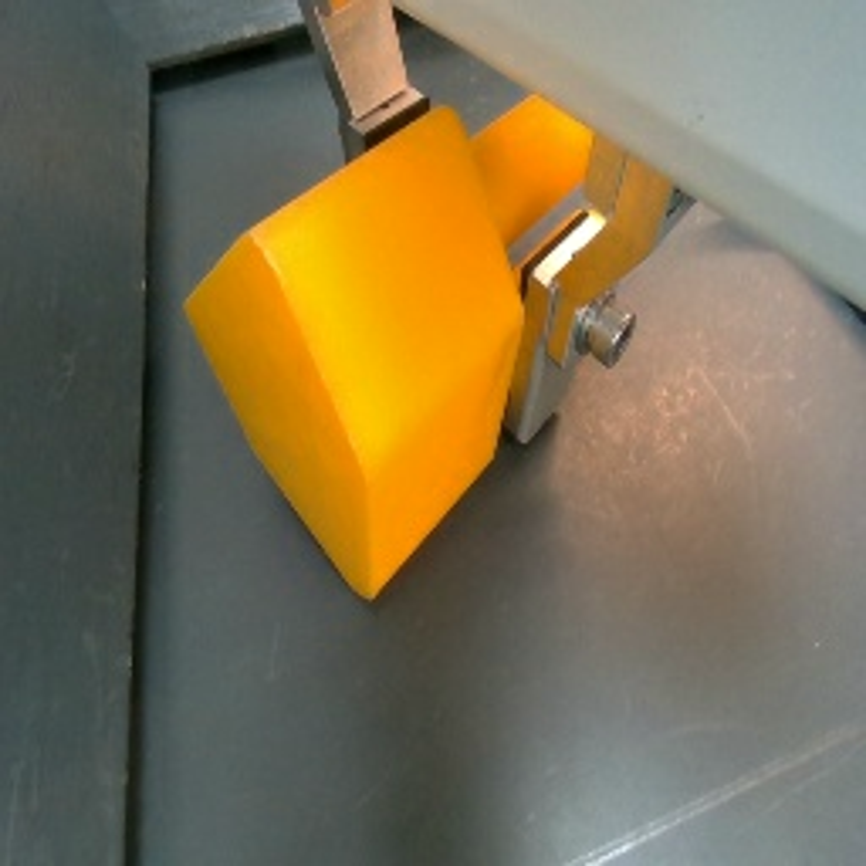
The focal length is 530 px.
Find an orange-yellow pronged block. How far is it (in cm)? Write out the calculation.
Position in the image: (363, 339)
Opposite edges: (301, 200), (478, 472)
Span in the image = √((478 - 301)² + (472 - 200)²) = 325 px
Physical span ≈ 6.4 cm
Depth = focal length · physical span / span in the image = 530 · 6.4 / 325 = 10.4 cm
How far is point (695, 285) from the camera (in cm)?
16.5
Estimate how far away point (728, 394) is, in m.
0.15
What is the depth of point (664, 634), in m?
0.12
